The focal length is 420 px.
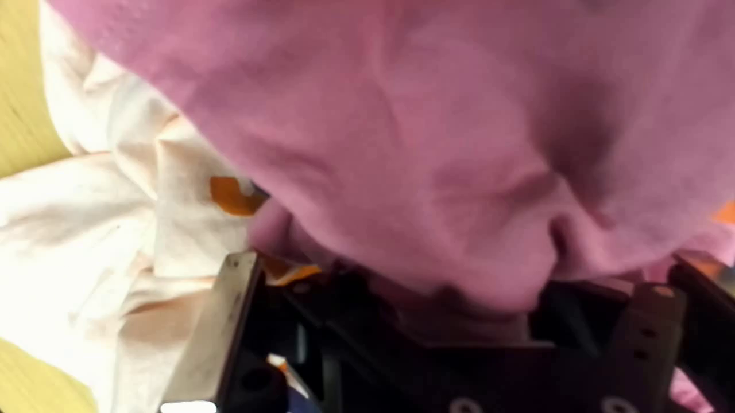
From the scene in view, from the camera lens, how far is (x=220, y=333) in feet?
0.310

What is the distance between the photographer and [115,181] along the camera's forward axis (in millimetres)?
178

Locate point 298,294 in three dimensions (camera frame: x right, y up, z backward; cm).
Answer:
(-1.9, -2.3, -11.3)

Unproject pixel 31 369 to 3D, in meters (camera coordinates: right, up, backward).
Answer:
(-0.185, -0.089, -0.232)

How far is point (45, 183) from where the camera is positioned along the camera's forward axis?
181mm

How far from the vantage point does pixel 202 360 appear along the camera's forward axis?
87 mm

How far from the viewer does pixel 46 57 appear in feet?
0.537

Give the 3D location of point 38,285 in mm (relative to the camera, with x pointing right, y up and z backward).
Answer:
(-151, -35, -193)

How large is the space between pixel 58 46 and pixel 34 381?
0.619 feet

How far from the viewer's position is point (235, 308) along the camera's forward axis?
4.07 inches

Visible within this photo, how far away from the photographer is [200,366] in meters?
0.085

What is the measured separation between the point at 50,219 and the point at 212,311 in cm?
13.2

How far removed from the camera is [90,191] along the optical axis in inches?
7.10

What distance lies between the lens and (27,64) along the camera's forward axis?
0.167 metres

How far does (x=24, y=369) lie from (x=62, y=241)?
0.103m

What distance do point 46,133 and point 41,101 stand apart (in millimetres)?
14

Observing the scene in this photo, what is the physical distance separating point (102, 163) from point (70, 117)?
2.1 centimetres

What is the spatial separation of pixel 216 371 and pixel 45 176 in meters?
0.151
